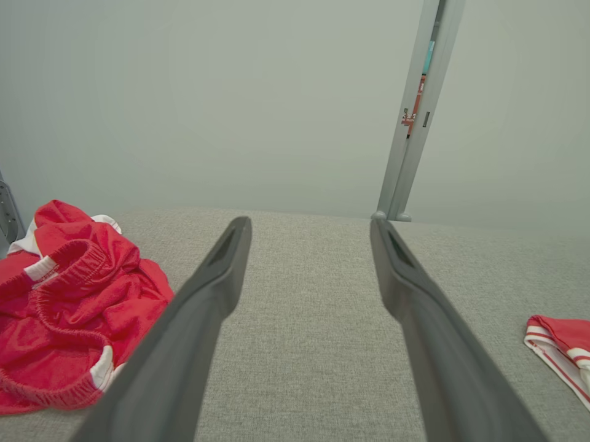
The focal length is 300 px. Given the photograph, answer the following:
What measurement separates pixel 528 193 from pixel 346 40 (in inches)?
23.64

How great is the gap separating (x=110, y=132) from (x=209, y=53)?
305 mm

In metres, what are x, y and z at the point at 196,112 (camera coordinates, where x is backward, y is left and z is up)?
(-0.676, 0.223, 0.249)

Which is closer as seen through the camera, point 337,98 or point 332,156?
point 337,98

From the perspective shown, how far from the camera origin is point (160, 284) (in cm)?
27.5

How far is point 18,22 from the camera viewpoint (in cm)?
59.1

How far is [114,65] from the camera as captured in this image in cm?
63.1

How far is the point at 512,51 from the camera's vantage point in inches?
23.50

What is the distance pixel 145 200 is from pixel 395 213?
65.5cm

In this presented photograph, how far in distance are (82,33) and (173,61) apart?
0.19 metres

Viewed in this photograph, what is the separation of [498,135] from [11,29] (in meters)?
1.10

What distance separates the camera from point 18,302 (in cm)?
24.7

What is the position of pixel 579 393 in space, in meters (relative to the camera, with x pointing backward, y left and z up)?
(-0.228, -0.228, -0.139)

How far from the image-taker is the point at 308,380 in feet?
0.75

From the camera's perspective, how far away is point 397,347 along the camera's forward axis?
256mm

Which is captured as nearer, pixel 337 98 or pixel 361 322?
pixel 361 322

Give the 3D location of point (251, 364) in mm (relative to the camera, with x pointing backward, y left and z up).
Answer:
(-235, 33, -111)

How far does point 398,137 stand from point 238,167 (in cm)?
38.9

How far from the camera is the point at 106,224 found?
28.7 centimetres

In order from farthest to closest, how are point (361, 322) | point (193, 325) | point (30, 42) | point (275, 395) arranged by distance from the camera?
point (30, 42) → point (361, 322) → point (275, 395) → point (193, 325)

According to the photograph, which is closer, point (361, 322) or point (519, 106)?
point (361, 322)

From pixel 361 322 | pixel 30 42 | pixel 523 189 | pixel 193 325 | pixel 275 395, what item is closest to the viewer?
pixel 193 325

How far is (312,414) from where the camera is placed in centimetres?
20.8
